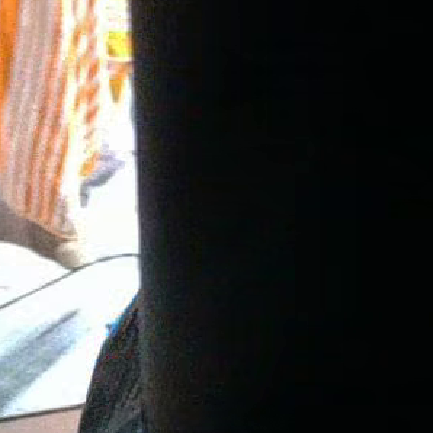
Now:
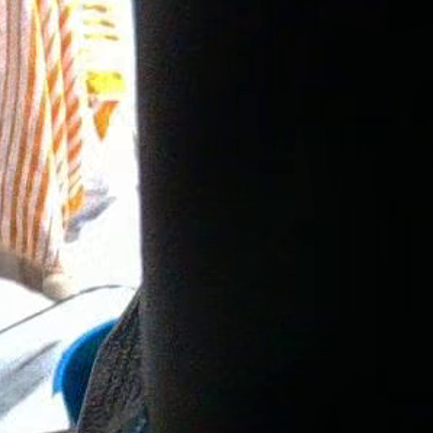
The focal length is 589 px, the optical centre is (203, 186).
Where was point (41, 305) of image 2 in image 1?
[56, 273]
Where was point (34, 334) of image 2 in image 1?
[51, 303]
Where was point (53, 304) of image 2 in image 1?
[68, 272]
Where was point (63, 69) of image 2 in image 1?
[87, 27]
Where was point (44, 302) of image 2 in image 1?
[59, 270]
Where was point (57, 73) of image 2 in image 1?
[81, 31]
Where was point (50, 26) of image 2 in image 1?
out of view
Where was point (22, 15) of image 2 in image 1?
out of view
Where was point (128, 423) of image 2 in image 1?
on the gripper
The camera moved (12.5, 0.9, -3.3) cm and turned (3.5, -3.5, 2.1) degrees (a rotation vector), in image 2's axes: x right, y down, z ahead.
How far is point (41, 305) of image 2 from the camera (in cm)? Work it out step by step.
In image 1: (56, 273)
Lens distortion: small
Corrected for the turn = (56, 273) rotated by (-3.5, 3.5, -2.1) degrees = (96, 313)
Parallax in x = 96 - 41 = 55 px
Pixels from centre = 96 - 203 = -107 px
Depth = (focal length * move right - pixels from centre * move ahead) / parallax = (589 * 12.5 - (-107) * (-3.3)) / 55 = (7362.5 - 353.1) / 55 = 7009.4 / 55 = 127.4 cm
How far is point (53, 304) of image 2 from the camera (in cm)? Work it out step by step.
In image 1: (68, 272)
Lens distortion: small
Corrected for the turn = (68, 272) rotated by (-3.5, 3.5, -2.1) degrees = (108, 312)
Parallax in x = 108 - 53 = 55 px
Pixels from centre = 108 - 203 = -95 px
Depth = (focal length * move right - pixels from centre * move ahead) / parallax = (589 * 12.5 - (-95) * (-3.3)) / 55 = (7362.5 - 313.5) / 55 = 7049 / 55 = 128.2 cm
